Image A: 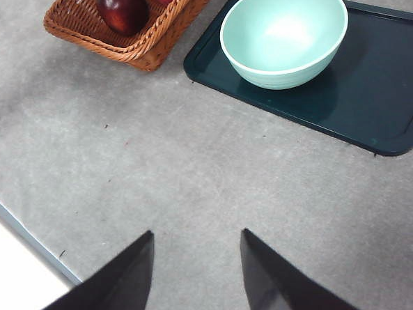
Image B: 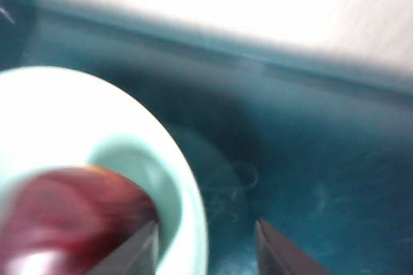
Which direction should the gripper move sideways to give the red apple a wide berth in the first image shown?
Right.
